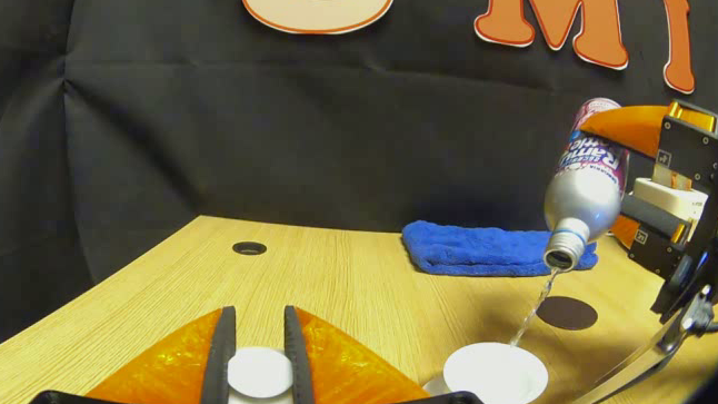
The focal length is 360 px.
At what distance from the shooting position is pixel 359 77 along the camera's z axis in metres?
0.592

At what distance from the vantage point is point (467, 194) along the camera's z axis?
2.246ft

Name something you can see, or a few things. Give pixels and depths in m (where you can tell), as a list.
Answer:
- lid [260,373]: 0.101 m
- coaster [565,312]

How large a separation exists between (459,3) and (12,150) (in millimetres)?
826

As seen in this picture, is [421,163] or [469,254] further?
[421,163]

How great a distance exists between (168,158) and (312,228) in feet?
1.070

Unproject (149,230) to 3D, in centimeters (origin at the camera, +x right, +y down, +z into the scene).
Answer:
(-41.5, 7.6, 62.4)

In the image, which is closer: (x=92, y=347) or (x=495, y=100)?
(x=92, y=347)

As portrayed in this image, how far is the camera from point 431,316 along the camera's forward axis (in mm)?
414

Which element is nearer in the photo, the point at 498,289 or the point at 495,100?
the point at 498,289

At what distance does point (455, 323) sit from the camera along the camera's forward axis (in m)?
0.400

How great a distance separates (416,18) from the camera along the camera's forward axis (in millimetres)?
553

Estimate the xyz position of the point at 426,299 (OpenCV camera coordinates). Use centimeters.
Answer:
(9.7, 14.8, 46.1)

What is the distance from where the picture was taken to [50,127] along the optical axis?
436mm

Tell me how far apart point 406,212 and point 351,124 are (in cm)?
21.9

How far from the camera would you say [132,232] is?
609mm

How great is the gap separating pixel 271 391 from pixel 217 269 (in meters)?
0.407

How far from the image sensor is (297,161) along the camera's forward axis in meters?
0.646
